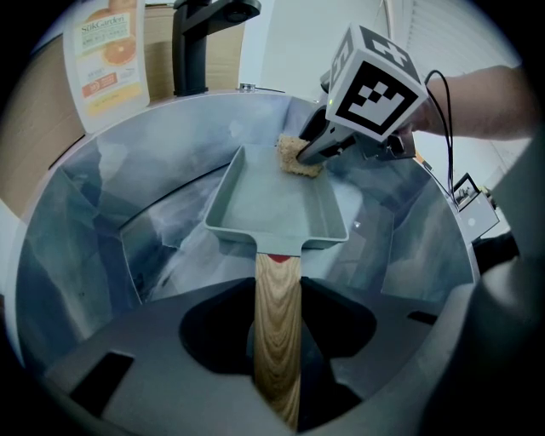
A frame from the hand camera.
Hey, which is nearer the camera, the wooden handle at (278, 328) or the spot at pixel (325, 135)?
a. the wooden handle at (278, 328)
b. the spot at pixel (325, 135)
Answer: a
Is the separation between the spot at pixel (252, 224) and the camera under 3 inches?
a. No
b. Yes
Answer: a
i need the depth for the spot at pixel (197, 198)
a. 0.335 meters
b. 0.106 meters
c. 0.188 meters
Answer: c
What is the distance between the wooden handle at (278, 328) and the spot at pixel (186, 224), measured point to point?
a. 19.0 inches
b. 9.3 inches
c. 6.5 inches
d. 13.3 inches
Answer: c
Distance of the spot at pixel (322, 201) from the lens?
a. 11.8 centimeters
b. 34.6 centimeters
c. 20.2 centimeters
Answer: c
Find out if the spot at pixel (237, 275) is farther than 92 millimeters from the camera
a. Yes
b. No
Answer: a
